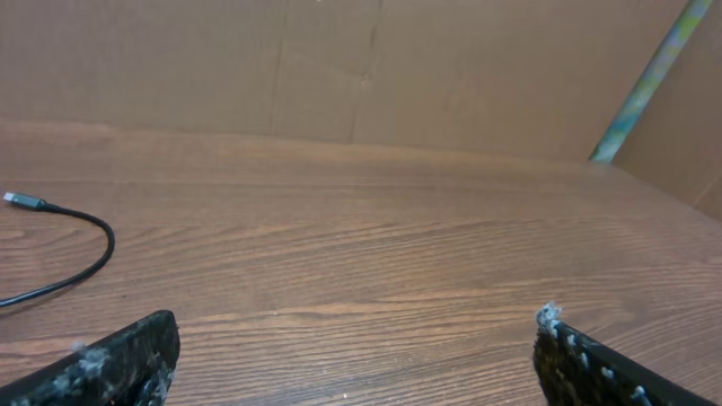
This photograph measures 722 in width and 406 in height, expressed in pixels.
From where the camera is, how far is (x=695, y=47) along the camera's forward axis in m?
0.79

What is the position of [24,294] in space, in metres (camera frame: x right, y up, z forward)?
(-0.242, -0.065, 0.260)

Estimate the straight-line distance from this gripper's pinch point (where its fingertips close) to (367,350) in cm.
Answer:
21.5

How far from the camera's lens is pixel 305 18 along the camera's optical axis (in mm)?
525

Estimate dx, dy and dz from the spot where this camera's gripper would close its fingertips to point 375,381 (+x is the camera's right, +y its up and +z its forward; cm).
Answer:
(1.1, -9.8, 17.7)

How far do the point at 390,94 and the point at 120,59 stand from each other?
0.40 m

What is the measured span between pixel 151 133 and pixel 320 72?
26.4 cm

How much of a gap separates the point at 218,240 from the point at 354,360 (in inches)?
7.07

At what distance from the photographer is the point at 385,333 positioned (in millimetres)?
313

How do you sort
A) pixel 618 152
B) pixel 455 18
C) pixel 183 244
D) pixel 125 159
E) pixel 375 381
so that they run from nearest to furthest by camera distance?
pixel 375 381 → pixel 183 244 → pixel 125 159 → pixel 455 18 → pixel 618 152

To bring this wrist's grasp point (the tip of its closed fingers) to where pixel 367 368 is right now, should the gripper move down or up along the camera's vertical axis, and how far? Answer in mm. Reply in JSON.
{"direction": "down", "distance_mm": 91}

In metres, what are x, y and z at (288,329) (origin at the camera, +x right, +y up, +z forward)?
(-0.059, -0.100, 0.293)

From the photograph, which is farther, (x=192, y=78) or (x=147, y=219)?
(x=192, y=78)

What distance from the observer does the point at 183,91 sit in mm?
520

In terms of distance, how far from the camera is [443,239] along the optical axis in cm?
46.0

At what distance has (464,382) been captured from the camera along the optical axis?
0.29m

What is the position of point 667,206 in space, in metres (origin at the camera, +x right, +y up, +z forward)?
(0.649, -0.005, 0.771)

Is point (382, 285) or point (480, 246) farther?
point (480, 246)

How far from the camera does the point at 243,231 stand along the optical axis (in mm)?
383

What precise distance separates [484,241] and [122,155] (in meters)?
0.47

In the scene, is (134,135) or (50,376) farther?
(134,135)

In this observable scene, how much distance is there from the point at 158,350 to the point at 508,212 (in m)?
0.56

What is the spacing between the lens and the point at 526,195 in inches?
25.37

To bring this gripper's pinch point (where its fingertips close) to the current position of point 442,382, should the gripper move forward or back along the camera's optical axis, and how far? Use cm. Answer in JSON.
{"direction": "forward", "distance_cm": 18.9}

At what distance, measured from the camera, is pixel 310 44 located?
54.7 cm

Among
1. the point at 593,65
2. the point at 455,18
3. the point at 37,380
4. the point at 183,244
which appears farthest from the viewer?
the point at 593,65

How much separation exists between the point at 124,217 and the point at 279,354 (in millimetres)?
218
